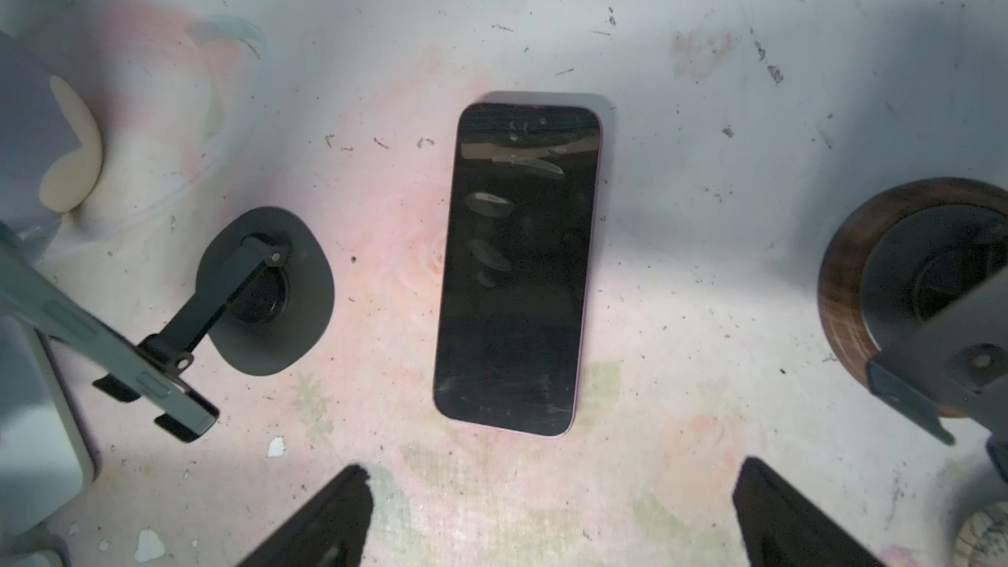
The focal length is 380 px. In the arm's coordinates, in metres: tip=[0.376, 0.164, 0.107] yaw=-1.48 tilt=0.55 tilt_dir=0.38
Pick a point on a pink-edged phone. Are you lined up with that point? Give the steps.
Pink-edged phone: pixel (518, 266)
Spot straight below the gripper: (573, 390)
Error right in the image ≈ -0.025 m
Error up in the image ≈ 0.055 m
Image right, in the arm's axes = (cos(yaw), sin(yaw)) = (cos(-1.48), sin(-1.48)) = (0.091, -0.996)
Image up, in the arm's axes = (-sin(yaw), cos(yaw)) = (0.996, 0.091)
Move = error right · image right + error up · image up = -0.025 · (0.091, -0.996) + 0.055 · (0.996, 0.091) = (0.053, 0.030) m
New position = tip + move = (0.376, 0.164) + (0.053, 0.030) = (0.429, 0.194) m
Length of the move = √(0.053² + 0.030²) = 0.061 m
Lined up (within 0.02 m)? 0.061 ≥ 0.02, so no
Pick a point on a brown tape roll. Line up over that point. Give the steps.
Brown tape roll: pixel (841, 288)
Spot straight below the gripper: (573, 390)
Error right in the image ≈ 0.115 m
Error up in the image ≈ 0.045 m
Image right, in the arm's axes = (cos(yaw), sin(yaw)) = (cos(-1.48), sin(-1.48)) = (0.091, -0.996)
Image up, in the arm's axes = (-sin(yaw), cos(yaw)) = (0.996, 0.091)
Move = error right · image right + error up · image up = 0.115 · (0.091, -0.996) + 0.045 · (0.996, 0.091) = (0.055, -0.110) m
New position = tip + move = (0.376, 0.164) + (0.055, -0.110) = (0.431, 0.054) m
Length of the move = √(0.055² + (-0.110)²) = 0.123 m
Lined up to begin with (within 0.02 m)? 0.123 ≥ 0.02, so no
